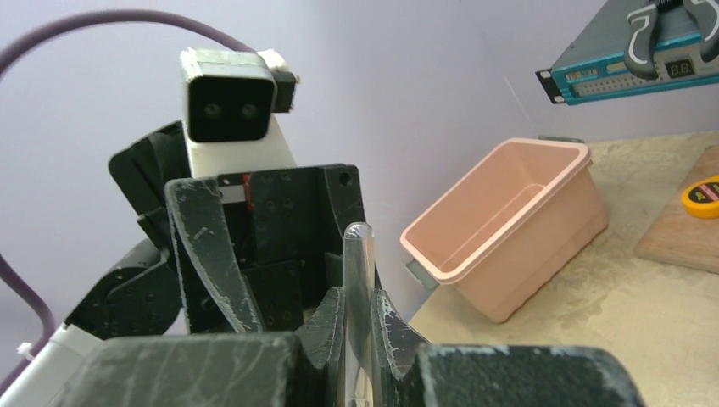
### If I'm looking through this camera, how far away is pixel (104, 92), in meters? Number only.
0.54

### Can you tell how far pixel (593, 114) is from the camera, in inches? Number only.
28

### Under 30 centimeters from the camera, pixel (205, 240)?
yes

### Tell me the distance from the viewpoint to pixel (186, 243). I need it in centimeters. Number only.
16

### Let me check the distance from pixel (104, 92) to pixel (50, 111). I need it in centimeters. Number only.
7

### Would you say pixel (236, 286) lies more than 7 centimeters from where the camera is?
yes

